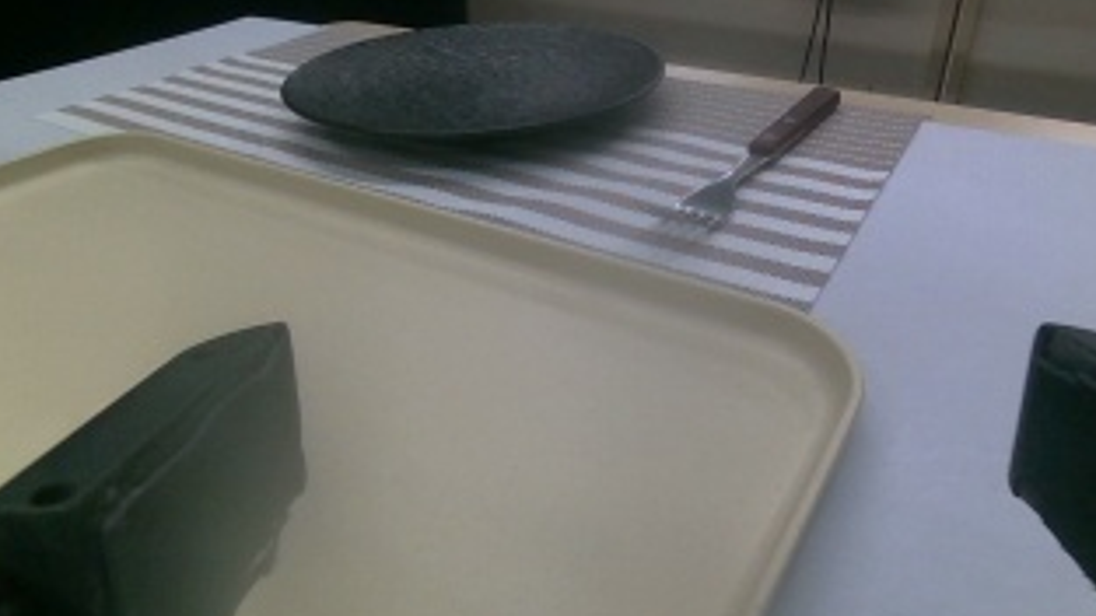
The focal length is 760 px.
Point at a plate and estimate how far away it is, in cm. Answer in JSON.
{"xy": [470, 82], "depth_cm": 45.0}
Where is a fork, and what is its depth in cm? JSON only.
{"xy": [709, 204], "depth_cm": 31.9}
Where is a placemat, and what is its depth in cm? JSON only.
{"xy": [586, 187], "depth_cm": 33.8}
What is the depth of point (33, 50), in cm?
75.8
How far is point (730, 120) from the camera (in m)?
0.405
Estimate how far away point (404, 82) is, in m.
0.448
